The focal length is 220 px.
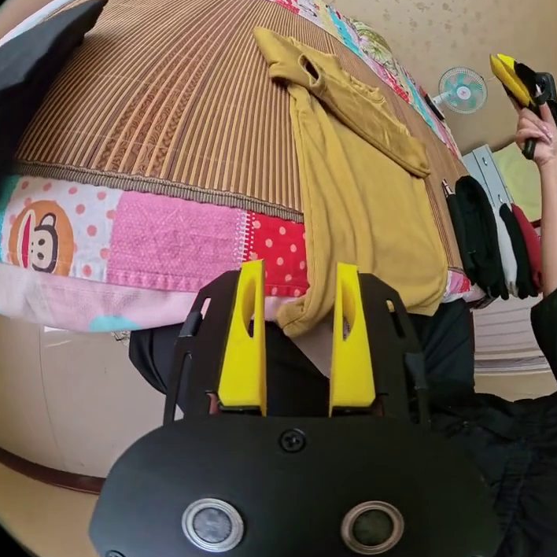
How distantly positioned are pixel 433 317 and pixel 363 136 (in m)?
0.546

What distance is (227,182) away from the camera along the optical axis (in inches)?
8.72

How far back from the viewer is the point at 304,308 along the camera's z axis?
23.4cm

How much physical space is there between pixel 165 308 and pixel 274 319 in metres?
0.115

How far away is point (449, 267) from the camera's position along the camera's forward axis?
1.661ft

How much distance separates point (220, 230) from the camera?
21.3cm

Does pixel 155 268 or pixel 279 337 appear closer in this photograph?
pixel 155 268

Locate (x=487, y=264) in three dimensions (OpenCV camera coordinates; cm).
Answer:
(66.8, -3.7, 51.4)

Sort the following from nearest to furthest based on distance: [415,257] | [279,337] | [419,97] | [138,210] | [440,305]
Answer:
[138,210] < [279,337] < [415,257] < [440,305] < [419,97]

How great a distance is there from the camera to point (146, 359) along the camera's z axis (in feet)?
0.750

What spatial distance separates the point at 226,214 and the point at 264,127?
151 mm

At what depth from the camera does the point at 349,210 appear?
0.291m

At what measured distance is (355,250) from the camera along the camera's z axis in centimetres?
28.1

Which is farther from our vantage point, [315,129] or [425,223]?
[425,223]

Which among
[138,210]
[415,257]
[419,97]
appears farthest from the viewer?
[419,97]

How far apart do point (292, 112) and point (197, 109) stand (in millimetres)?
157

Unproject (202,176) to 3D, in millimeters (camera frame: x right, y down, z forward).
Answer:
(-81, -105, 212)

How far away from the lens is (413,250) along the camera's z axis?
14.83 inches

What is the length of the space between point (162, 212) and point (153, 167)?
5.0cm

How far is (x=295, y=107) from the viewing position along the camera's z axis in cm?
30.1

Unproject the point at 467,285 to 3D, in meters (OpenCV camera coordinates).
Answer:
(0.662, 0.031, 0.604)

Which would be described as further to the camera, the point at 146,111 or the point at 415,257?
the point at 415,257

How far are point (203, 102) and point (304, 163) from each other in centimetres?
16.0
